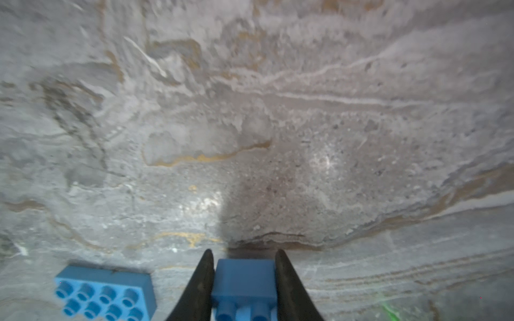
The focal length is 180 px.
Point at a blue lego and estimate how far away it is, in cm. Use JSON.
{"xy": [111, 294], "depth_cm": 11.8}
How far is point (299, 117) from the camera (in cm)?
8.5
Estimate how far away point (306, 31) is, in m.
0.075
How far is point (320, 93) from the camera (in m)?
0.081
